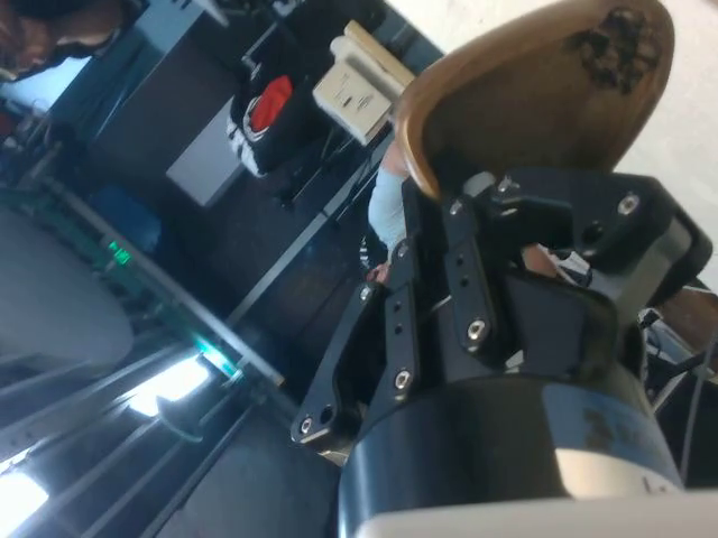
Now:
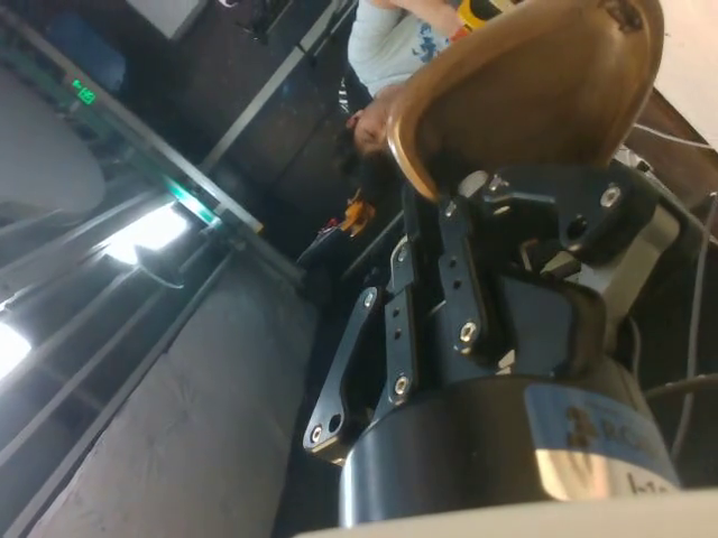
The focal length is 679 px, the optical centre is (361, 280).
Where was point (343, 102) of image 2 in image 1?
[364, 258]
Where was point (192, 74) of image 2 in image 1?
[222, 236]
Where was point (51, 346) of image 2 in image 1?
[67, 498]
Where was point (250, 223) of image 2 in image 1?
[272, 377]
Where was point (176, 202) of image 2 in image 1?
[200, 355]
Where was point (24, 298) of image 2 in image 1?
[45, 447]
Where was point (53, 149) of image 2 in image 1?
[86, 305]
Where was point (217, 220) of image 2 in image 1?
[238, 373]
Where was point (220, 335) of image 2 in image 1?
[236, 491]
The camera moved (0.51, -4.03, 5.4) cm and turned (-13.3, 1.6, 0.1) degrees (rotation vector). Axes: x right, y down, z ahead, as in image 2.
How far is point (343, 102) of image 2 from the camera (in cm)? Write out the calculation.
Same point in image 1: (364, 258)
Lens distortion: small
Corrected for the turn = (364, 258) rotated by (13.3, -1.6, -0.1) degrees = (345, 96)
Parallax in y = 96 − 102 = -6 px, too small to triangulate
Estimated depth ≈ 225.7 cm
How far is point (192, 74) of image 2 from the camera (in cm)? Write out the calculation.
Same point in image 1: (222, 236)
Lens distortion: small
Corrected for the turn = (222, 236) rotated by (13.3, -1.6, -0.1) degrees = (195, 72)
Parallax in x = 195 − 192 = 3 px, too small to triangulate
Estimated depth ≈ 454.9 cm
